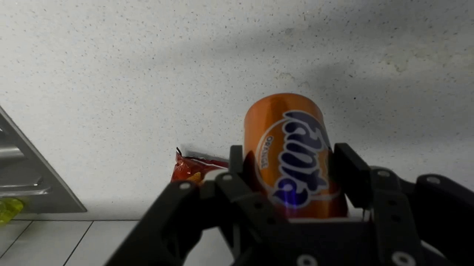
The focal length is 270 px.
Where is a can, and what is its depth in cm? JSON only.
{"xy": [286, 148], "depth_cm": 13.4}
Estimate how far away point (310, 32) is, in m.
0.334
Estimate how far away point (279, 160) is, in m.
0.130
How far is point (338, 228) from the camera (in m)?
0.094
